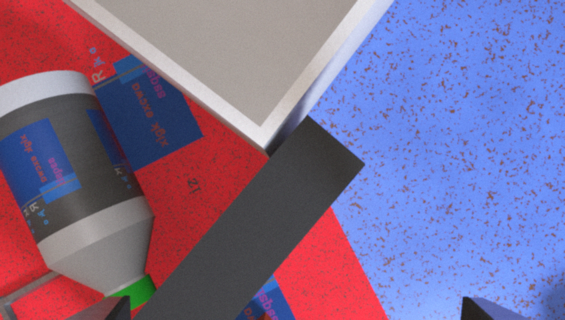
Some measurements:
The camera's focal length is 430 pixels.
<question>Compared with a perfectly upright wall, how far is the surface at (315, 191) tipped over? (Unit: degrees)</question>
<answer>approximately 90°</answer>
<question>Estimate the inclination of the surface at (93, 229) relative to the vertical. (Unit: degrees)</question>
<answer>approximately 71°</answer>
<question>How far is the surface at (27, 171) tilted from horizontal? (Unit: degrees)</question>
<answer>approximately 12°</answer>
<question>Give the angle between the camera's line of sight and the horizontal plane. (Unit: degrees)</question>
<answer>approximately 88°</answer>
